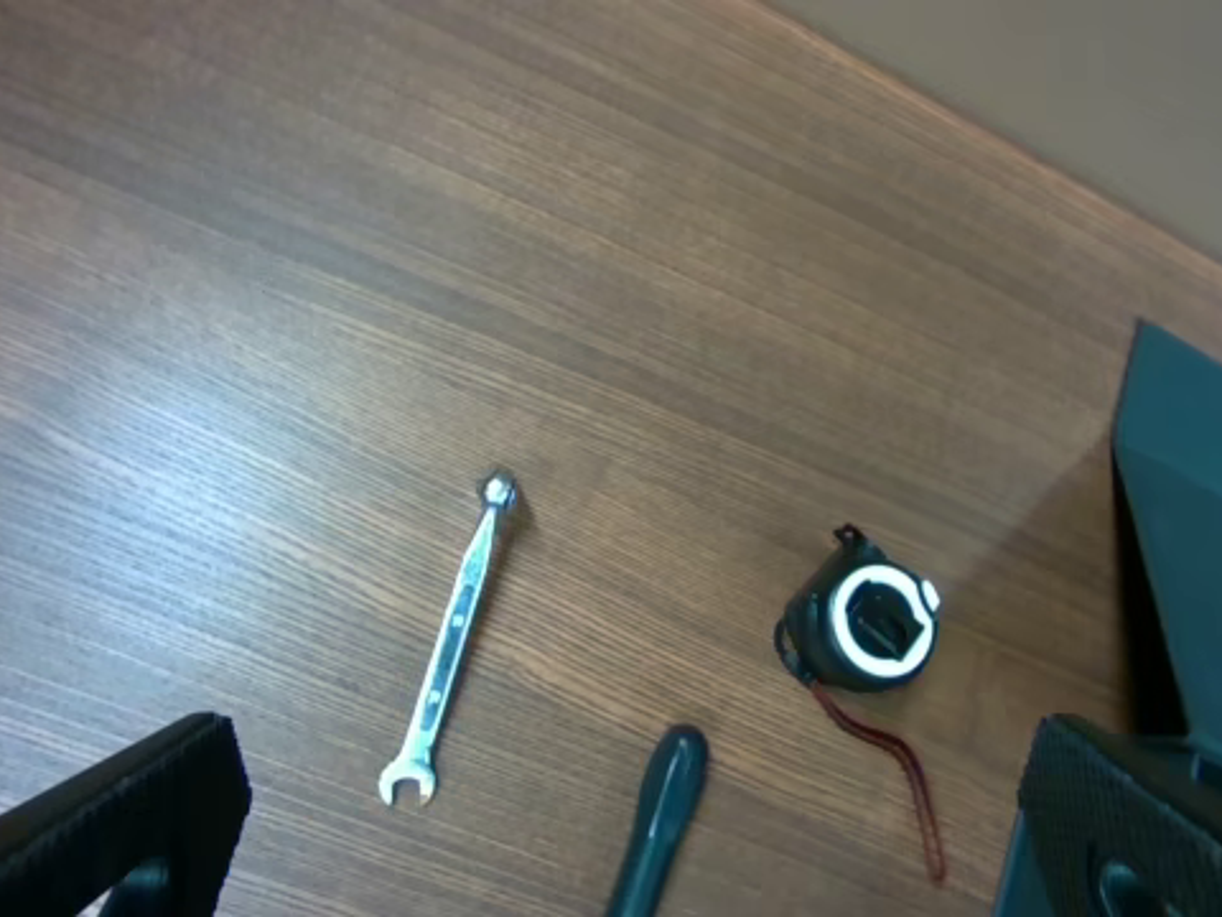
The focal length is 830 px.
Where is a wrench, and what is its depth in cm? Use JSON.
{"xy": [411, 767], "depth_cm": 30.4}
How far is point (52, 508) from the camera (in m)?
0.303
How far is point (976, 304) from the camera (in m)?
0.431
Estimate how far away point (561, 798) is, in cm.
31.7
